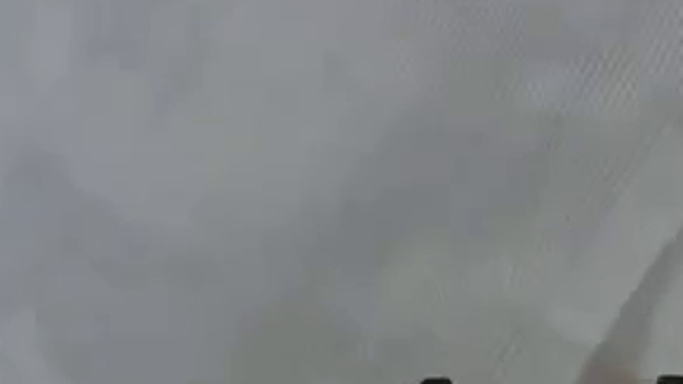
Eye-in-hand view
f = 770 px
Q: How far away from the viewer does the spot at pixel x=413, y=321 sit?
1) 28.4 centimeters
2) 9.6 centimeters
3) 16.5 centimeters
4) 48.7 centimeters
A: 3
Q: How far away does the spot at pixel x=95, y=74 sit from the point where this was shot?
1) 29.6 centimeters
2) 17.5 centimeters
A: 2
Q: Straight-line distance, the spot at pixel x=413, y=321 to the spot at pixel x=606, y=8?
1) 15.5 centimeters
2) 8.0 centimeters
A: 2
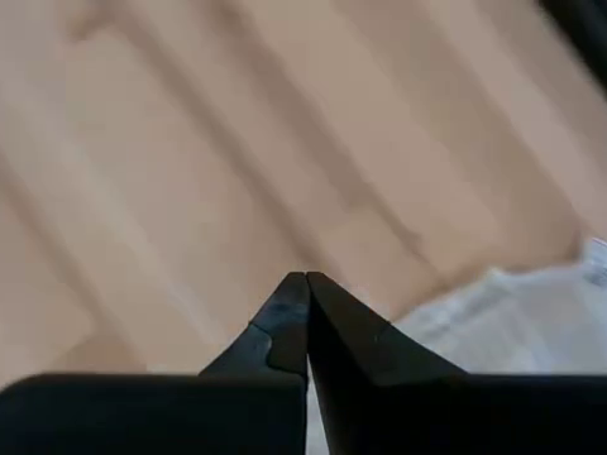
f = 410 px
Q: How far away from the viewer does the spot at pixel x=204, y=350 sit?
1) 14.8 centimeters
2) 23.7 centimeters
A: 2
Q: How far away does the spot at pixel x=205, y=33 sit from the point where this was shot?
1) 12.9 centimeters
2) 23.4 centimeters
3) 42.4 centimeters
4) 7.1 centimeters
A: 2
Q: Straight-line distance, the spot at pixel x=565, y=247 to the spot at pixel x=205, y=33?
1) 24.7 centimeters
2) 15.9 centimeters
3) 10.3 centimeters
A: 1
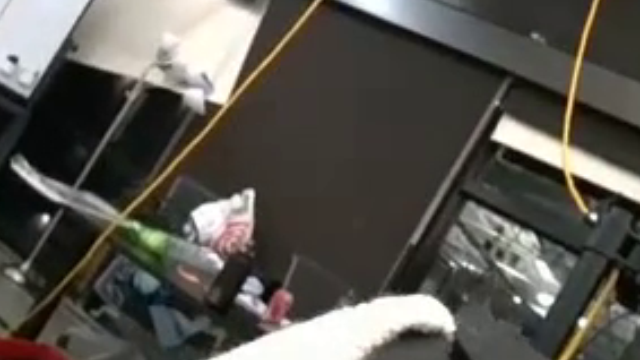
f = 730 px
Q: How far away from the viewer does the spot at pixel x=206, y=166 sit?
1) 36.6 centimeters
2) 80.2 centimeters
3) 176.2 centimeters
4) 386.7 centimeters
A: 4
Q: How far away does the spot at pixel x=496, y=175 sit from the point where this was shot?
1) 748.3 centimeters
2) 350.1 centimeters
A: 2
Q: Straight-line distance, the spot at pixel x=611, y=136 to the spot at pixel x=500, y=112?
1) 52.5 centimeters
2) 408.6 centimeters
3) 206.2 centimeters
4) 104.1 centimeters
A: 1
